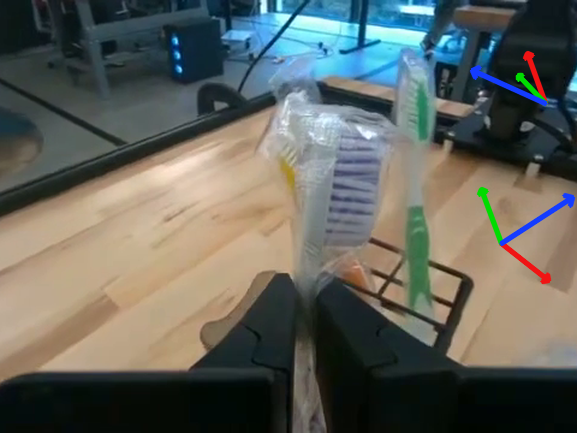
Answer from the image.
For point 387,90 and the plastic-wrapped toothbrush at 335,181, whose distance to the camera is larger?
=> Point 387,90.
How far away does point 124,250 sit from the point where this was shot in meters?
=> 0.369 meters.
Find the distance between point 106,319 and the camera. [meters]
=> 0.300 meters.
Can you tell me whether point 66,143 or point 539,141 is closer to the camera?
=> Point 539,141.
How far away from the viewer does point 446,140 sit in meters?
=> 0.553 meters.
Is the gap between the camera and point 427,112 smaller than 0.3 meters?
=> Yes.
